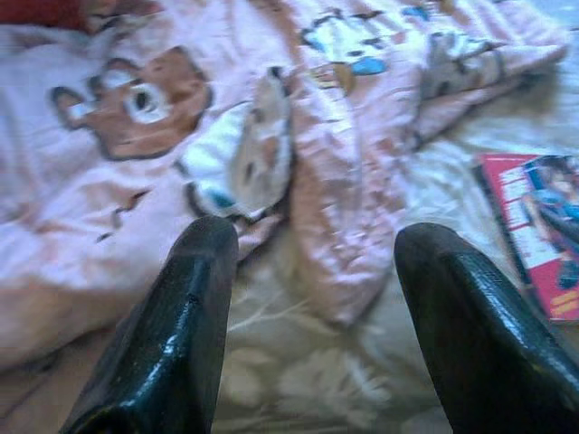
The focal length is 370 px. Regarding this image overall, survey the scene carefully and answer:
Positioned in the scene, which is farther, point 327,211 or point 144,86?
point 144,86

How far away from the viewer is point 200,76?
47.1cm

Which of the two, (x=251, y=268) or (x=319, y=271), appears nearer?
(x=319, y=271)

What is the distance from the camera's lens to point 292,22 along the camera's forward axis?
54.3 centimetres

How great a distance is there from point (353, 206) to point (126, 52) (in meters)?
0.398

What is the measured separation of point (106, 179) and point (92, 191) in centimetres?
1.9

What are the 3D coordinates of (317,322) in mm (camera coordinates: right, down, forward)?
(26, 92, 317)

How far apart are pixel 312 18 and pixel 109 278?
501 mm

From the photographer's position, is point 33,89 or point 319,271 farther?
point 33,89

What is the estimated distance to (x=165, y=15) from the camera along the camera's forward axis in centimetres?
54.8

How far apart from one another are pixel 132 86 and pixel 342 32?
0.319 m

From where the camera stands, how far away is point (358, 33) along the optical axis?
1.804 ft

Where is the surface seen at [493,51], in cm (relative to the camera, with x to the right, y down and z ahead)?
(27.4, -22.1, 47.2)

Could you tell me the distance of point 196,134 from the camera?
0.391 metres

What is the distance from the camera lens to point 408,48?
1.382 feet

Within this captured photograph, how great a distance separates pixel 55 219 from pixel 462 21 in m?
0.664

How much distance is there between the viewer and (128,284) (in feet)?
0.813

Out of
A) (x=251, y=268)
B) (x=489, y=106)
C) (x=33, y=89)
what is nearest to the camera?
(x=251, y=268)

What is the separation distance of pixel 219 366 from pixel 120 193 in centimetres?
31.1

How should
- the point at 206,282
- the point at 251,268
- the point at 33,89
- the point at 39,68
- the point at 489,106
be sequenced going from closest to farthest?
the point at 206,282
the point at 251,268
the point at 33,89
the point at 39,68
the point at 489,106

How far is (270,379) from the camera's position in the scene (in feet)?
1.032

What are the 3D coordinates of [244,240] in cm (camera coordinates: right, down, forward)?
(-3.7, 2.1, 31.6)

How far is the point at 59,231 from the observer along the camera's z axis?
0.317 metres
